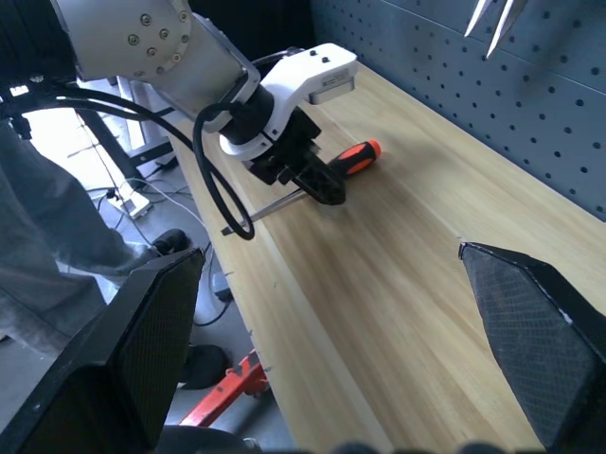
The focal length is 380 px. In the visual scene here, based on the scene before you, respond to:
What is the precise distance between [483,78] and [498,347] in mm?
329

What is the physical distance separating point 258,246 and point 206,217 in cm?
7.4

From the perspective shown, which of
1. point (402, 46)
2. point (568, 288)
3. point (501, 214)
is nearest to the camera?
point (568, 288)

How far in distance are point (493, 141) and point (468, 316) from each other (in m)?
0.19

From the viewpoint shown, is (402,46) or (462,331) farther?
(402,46)

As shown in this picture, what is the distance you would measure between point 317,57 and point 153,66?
126 mm

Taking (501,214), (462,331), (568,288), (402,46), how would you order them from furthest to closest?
(402,46)
(501,214)
(462,331)
(568,288)

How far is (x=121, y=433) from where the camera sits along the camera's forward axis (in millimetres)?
66

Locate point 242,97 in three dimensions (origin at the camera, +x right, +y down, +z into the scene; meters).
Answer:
(-0.039, -0.089, 0.257)

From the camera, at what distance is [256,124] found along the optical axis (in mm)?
270

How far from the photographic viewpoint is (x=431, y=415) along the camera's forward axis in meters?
0.23

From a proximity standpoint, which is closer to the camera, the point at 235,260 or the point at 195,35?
the point at 195,35

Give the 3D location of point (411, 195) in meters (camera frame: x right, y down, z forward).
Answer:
(0.106, -0.030, 0.350)

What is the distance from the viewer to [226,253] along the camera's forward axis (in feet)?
1.16

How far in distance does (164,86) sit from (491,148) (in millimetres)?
312

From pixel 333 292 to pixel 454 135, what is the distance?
22.0 centimetres

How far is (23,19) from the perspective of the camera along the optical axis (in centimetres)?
17.2

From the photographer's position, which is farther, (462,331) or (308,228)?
(308,228)

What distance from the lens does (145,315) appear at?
6.9 centimetres

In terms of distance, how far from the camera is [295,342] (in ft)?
0.93

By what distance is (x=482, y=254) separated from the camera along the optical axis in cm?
9.3

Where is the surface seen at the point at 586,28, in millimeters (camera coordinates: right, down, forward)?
(188, -130, 242)

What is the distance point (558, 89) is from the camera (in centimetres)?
27.9
